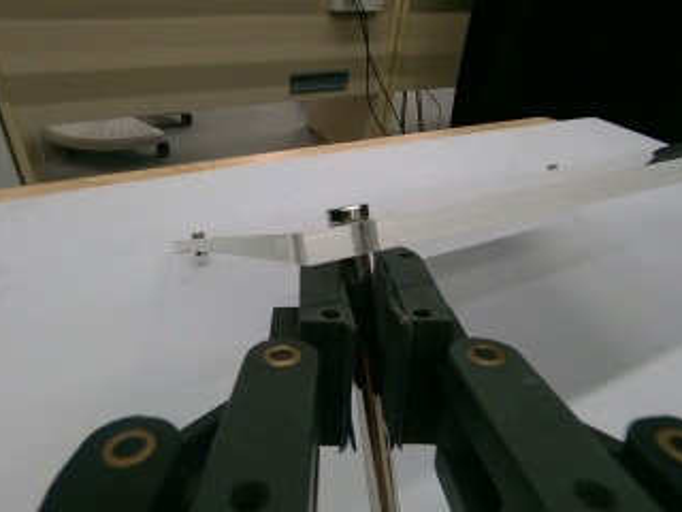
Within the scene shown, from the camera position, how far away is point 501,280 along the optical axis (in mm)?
301

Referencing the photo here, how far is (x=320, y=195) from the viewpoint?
14.61 inches

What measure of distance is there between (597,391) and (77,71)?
1299mm

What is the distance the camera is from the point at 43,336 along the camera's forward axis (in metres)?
0.22

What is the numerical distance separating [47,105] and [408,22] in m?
1.09

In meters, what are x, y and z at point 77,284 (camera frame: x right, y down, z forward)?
(-0.153, 0.017, 0.256)

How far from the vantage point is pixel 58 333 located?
0.23 metres

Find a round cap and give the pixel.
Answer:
(348, 216)

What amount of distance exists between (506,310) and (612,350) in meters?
0.06

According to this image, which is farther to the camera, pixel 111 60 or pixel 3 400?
pixel 111 60

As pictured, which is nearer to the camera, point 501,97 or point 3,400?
point 3,400

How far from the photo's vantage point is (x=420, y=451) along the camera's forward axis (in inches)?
7.67

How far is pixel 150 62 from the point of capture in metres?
1.19

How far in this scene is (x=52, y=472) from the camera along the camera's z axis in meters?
0.17

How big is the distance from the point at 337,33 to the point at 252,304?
1.34 m

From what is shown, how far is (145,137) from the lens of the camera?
1649 mm

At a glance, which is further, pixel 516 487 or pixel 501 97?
pixel 501 97

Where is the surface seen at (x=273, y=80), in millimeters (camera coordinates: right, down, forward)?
(-205, -533, 1382)
